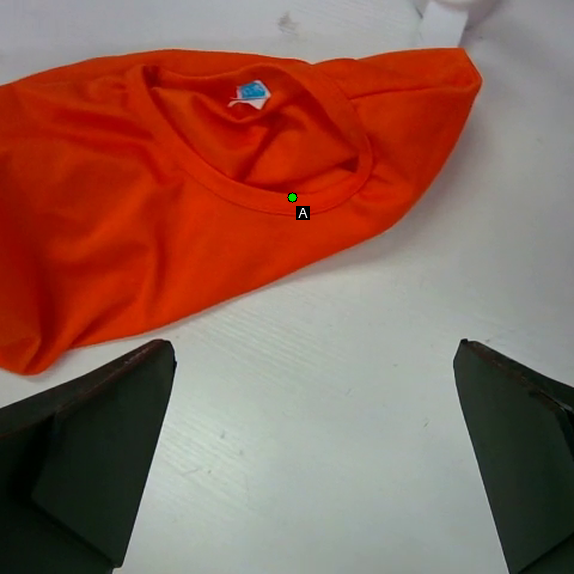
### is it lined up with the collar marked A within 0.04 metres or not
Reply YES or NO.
NO

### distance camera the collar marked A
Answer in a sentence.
It's roughly 0.312 metres from the lens.

